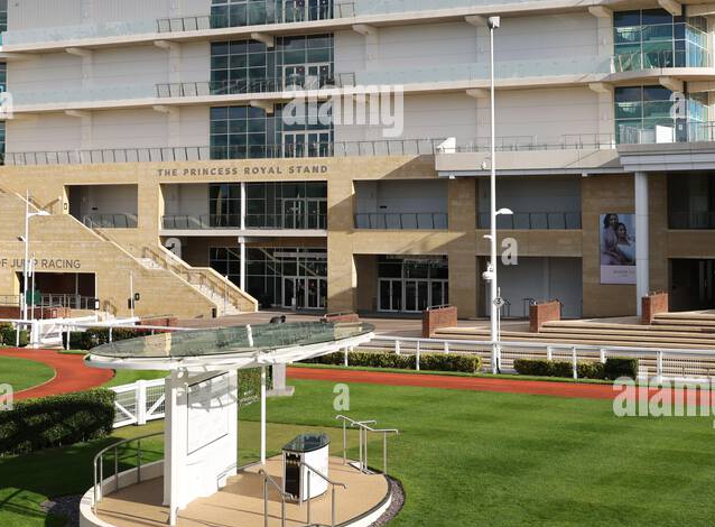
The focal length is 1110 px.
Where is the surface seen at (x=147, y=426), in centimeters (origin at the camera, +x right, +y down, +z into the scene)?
(-486, 374, 2603)

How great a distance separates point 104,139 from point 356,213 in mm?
17587

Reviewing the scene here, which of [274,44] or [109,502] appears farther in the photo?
[274,44]

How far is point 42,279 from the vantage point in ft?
202

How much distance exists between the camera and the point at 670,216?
47765 millimetres

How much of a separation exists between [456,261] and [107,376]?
1987cm

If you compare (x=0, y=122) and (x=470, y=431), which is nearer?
(x=470, y=431)

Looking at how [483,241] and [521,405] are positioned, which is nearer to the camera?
[521,405]

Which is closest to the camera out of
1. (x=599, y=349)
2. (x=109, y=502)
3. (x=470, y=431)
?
(x=109, y=502)

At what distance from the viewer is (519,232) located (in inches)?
1959

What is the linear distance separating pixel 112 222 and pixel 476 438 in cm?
4181

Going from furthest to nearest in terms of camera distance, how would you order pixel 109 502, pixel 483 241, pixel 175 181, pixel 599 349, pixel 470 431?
pixel 175 181
pixel 483 241
pixel 599 349
pixel 470 431
pixel 109 502

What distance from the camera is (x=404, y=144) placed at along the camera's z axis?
179 feet

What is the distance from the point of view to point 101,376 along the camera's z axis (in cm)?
3627

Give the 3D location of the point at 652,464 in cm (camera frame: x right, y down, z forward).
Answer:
(558, 378, 2152)

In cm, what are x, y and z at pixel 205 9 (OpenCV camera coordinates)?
(-836, -1394, 5998)

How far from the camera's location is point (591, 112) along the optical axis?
167 ft

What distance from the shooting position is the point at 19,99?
65.2 m

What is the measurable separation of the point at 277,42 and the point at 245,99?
3.48m

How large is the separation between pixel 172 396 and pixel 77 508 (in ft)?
9.84

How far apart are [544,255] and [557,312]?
6.00 metres

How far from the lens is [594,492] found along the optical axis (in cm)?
1949

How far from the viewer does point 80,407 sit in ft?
81.7
